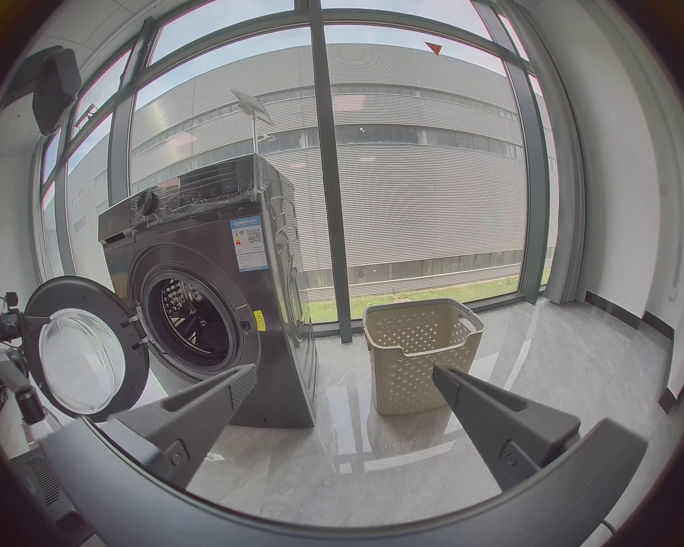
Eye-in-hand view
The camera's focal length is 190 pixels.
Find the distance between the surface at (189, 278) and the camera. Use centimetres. It's about 37.2 cm away.
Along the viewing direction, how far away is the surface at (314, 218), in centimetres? Looks like 97.4 cm.
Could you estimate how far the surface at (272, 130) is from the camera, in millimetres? Depth: 832 mm.
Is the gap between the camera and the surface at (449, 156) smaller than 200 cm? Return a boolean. true
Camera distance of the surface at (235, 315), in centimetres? Looks like 41.3 cm.
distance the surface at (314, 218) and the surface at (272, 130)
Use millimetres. It's about 552 mm.
